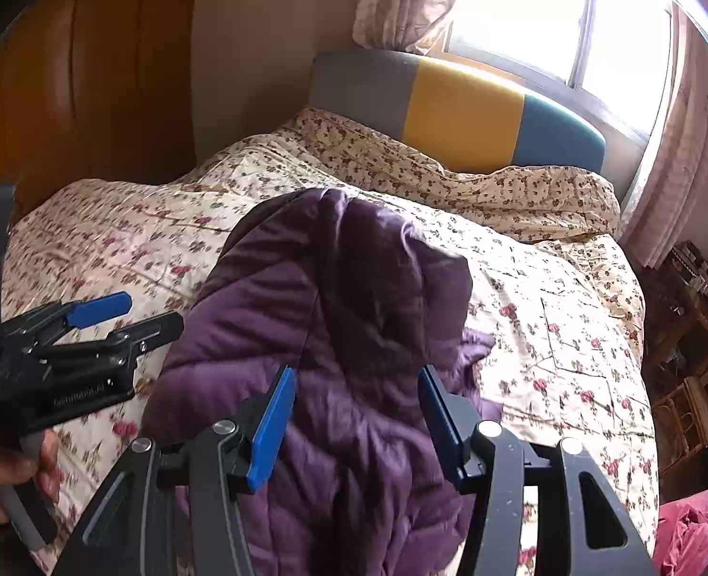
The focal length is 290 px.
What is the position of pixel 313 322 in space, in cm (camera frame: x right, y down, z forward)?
(-2.3, 1.9, 16.4)

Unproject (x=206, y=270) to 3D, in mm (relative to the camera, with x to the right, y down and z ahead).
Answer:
(-196, -25, 356)

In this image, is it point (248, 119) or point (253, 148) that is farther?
point (248, 119)

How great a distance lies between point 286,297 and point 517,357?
29.9cm

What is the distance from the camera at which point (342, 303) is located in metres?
0.165

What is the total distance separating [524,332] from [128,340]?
1.364 ft

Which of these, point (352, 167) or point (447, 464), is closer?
point (447, 464)

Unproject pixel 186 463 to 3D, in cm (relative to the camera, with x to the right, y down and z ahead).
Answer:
(-4.7, 4.8, 6.2)

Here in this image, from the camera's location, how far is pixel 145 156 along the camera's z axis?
121.9cm

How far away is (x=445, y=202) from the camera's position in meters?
0.880

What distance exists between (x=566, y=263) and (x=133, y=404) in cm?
89.1

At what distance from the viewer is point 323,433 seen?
0.134 meters

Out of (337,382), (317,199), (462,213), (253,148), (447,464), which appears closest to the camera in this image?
(447,464)

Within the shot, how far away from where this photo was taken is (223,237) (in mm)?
406

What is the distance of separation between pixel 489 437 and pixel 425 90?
1.001 m

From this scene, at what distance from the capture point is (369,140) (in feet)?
2.820

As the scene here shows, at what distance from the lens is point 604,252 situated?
0.687 m

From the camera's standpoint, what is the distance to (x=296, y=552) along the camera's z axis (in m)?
0.102

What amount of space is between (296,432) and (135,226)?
476 mm

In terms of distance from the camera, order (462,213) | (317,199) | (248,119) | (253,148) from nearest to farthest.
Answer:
(317,199), (253,148), (462,213), (248,119)

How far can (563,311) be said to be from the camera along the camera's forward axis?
0.403 metres

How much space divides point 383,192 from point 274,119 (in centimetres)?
79.8

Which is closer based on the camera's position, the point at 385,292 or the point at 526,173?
the point at 385,292
